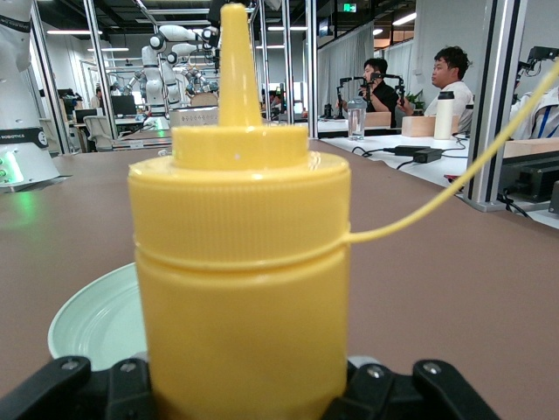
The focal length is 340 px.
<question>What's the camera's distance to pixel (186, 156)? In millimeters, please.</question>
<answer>82 millimeters</answer>
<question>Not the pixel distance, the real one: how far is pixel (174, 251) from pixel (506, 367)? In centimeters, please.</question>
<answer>26.2 centimeters</answer>
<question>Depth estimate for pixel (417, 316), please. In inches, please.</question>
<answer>11.7 inches</answer>
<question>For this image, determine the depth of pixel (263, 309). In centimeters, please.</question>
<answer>8.0 centimeters</answer>
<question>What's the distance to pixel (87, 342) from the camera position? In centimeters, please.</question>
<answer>26.7 centimeters</answer>
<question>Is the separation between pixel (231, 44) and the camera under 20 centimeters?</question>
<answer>yes</answer>
